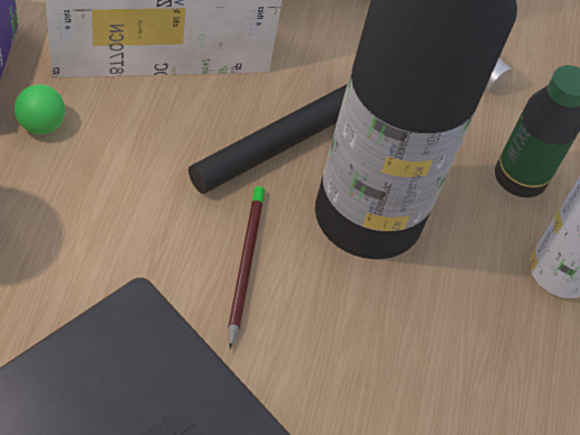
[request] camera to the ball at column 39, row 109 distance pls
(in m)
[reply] The ball at column 39, row 109 appears at a camera distance of 0.797 m.
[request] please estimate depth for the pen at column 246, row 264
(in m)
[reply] The estimated depth of the pen at column 246, row 264 from the camera is 0.775 m.
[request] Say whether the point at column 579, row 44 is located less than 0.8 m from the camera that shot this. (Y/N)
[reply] N.
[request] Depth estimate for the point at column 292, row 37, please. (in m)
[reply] Seen from the camera, the point at column 292, row 37 lies at a depth of 0.926 m.
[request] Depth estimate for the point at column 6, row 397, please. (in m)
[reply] In this image, the depth of the point at column 6, row 397 is roughly 0.685 m.
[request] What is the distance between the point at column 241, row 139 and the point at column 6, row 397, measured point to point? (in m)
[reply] The point at column 6, row 397 lies at a distance from the point at column 241, row 139 of about 0.277 m.
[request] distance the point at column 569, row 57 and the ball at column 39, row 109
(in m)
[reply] Measured point to point, the point at column 569, row 57 and the ball at column 39, row 109 are 0.480 m apart.
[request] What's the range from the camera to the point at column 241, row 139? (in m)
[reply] The camera sees the point at column 241, row 139 at a depth of 0.824 m.
